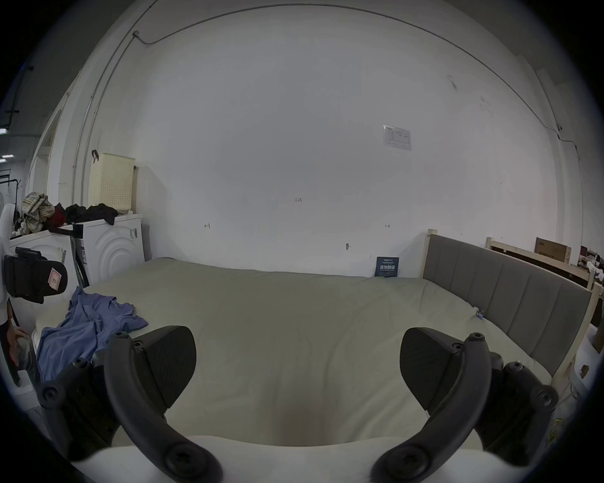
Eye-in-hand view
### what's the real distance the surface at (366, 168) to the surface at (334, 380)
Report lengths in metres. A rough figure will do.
roughly 1.16 m

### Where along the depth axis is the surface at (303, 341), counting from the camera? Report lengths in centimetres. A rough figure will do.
roughly 52 cm

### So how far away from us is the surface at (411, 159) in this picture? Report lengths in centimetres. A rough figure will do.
roughly 108 cm

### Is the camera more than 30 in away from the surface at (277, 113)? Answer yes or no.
yes

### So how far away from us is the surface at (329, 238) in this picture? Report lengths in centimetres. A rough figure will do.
roughly 120 cm

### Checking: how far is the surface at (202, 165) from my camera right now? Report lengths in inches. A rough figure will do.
roughly 45 in

